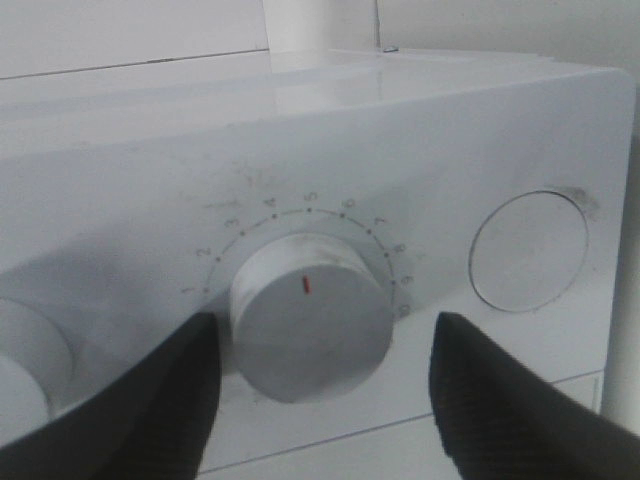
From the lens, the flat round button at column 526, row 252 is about 14 cm away.
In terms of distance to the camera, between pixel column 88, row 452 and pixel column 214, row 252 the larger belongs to pixel column 214, row 252.
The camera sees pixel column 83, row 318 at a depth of 12 cm.
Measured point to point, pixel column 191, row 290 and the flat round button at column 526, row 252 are 9 cm apart.
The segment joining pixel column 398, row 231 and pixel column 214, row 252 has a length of 5 cm.
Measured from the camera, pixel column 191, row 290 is 12 cm away.
